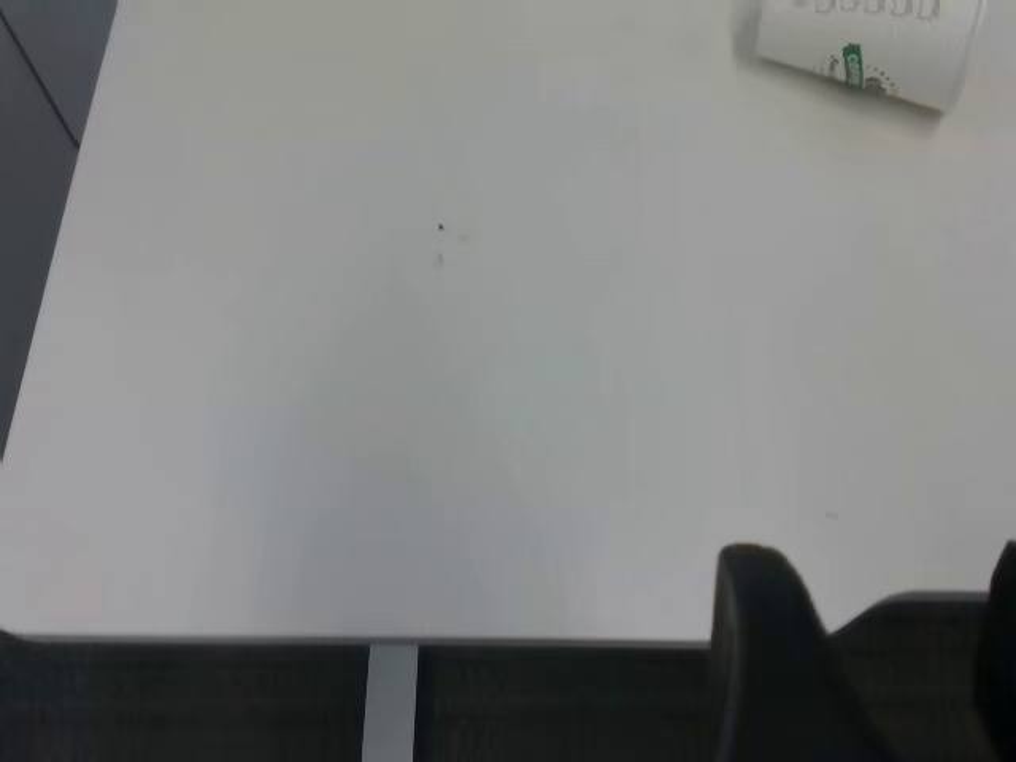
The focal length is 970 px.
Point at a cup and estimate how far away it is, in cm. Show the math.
Location: (900, 48)
Edges: (759, 55), (967, 55)
Apparent span = 967 - 759 = 208 px
True span ≈ 11.9 cm
Depth = focal length * true span / apparent span = 970 * 11.9 / 208 = 55.5 cm
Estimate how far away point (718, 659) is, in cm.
12.0
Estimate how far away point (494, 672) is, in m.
1.181
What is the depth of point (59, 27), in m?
1.008
